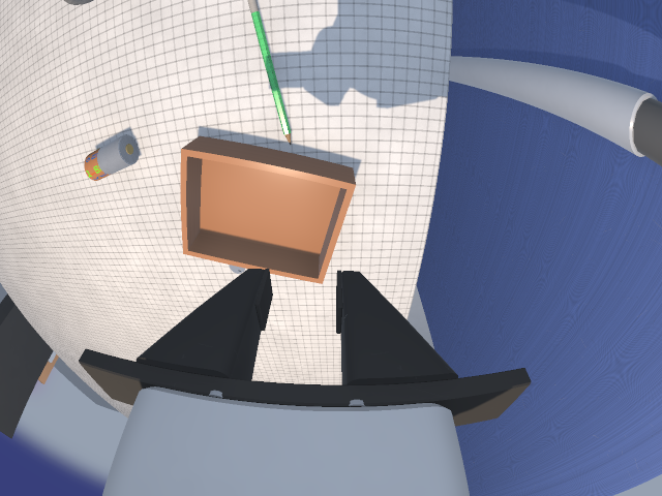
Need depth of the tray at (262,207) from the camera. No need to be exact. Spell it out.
Twenty-nine centimetres
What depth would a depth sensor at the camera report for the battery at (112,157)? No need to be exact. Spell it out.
Twenty-two centimetres
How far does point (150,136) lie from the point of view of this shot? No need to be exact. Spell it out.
Twenty-four centimetres
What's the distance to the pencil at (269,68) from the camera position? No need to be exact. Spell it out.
Twenty-one centimetres
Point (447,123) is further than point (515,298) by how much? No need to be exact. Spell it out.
Forty centimetres
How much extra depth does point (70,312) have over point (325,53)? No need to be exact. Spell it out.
Twenty-three centimetres
